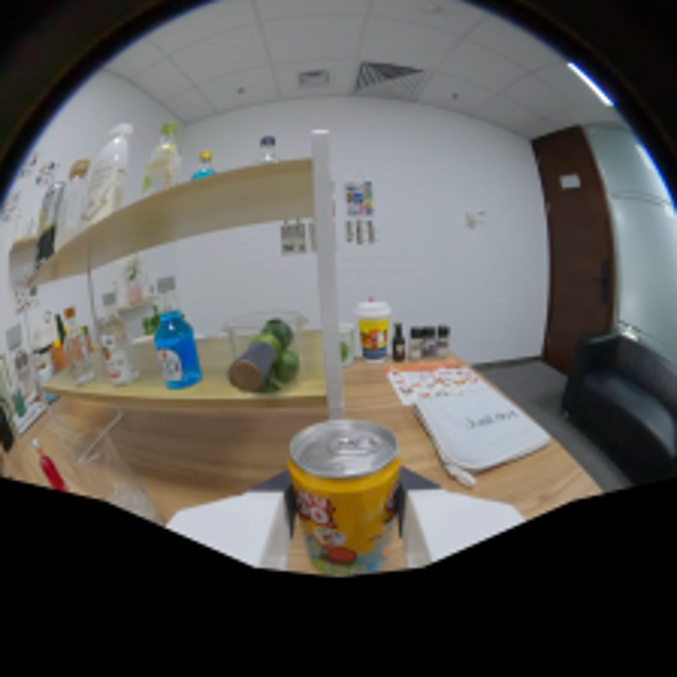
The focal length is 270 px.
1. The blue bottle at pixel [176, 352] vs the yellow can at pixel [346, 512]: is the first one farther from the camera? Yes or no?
Yes.
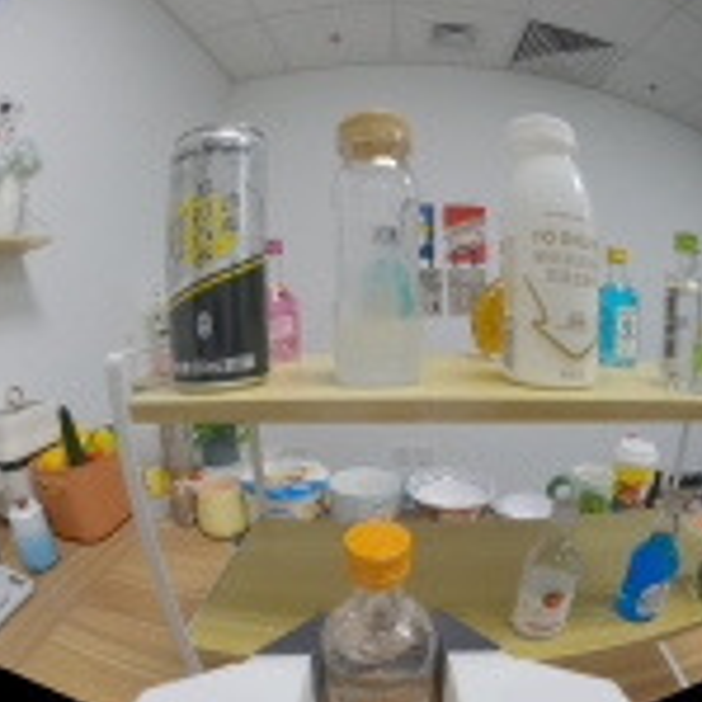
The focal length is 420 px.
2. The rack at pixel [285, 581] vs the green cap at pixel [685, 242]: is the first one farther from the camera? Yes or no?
Yes.
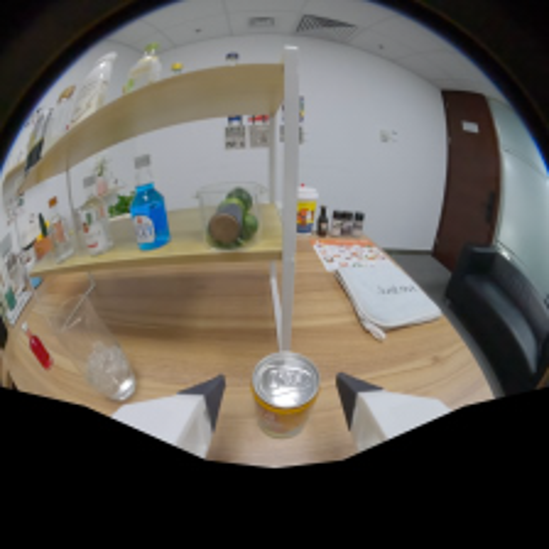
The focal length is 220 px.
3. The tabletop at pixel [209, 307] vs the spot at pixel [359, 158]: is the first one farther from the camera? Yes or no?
No.
